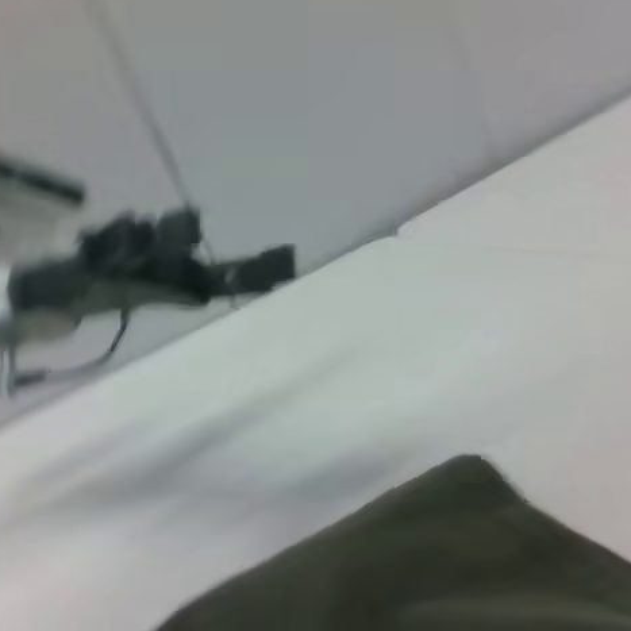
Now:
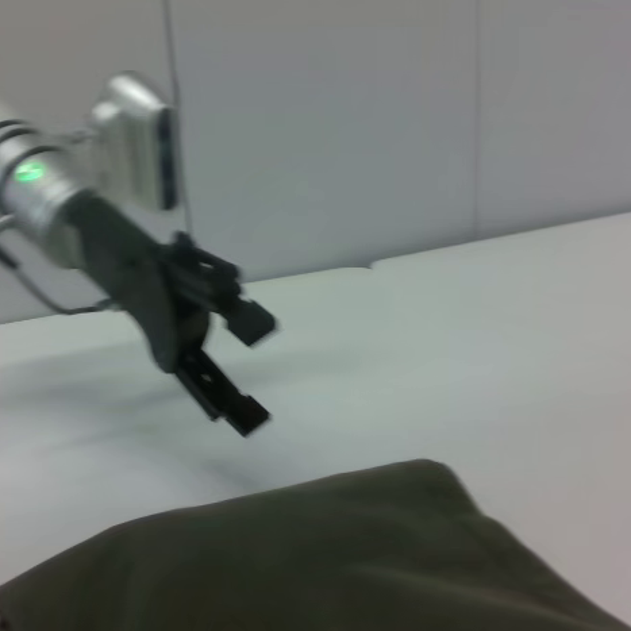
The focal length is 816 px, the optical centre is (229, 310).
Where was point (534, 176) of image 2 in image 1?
[528, 84]
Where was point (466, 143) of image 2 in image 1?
[448, 80]
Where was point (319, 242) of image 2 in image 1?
[336, 227]
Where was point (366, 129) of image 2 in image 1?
[344, 104]
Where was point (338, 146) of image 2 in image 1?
[322, 131]
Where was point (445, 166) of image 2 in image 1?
[434, 110]
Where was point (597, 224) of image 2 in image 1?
[609, 108]
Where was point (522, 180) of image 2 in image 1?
[517, 93]
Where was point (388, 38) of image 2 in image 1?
[334, 11]
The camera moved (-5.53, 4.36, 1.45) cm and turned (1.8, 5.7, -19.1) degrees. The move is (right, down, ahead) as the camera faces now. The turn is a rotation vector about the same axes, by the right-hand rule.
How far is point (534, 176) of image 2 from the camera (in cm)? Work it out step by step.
In image 1: (528, 84)
Lens distortion: small
Corrected for the turn = (528, 84) rotated by (-1.8, -5.7, 19.1) degrees = (489, 211)
Parallax in x = 489 - 534 = -45 px
Pixels from centre = 489 - 229 = 260 px
Depth = (focal length × move right - pixels from centre × move ahead) / parallax = (816 × (-5.53) - 260 × 1.45) / (-45) = (-4512.48 - 377) / (-45) = -4889.48 / (-45) = 108.7 cm
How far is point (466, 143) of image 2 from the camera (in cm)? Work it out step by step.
In image 1: (448, 80)
Lens distortion: small
Corrected for the turn = (448, 80) rotated by (-1.8, -5.7, 19.1) degrees = (420, 181)
Parallax in x = 420 - 466 = -46 px
Pixels from centre = 420 - 229 = 191 px
Depth = (focal length × move right - pixels from centre × move ahead) / parallax = (816 × (-5.53) - 191 × 1.45) / (-46) = (-4512.48 - 276.95) / (-46) = -4789.43 / (-46) = 104.1 cm
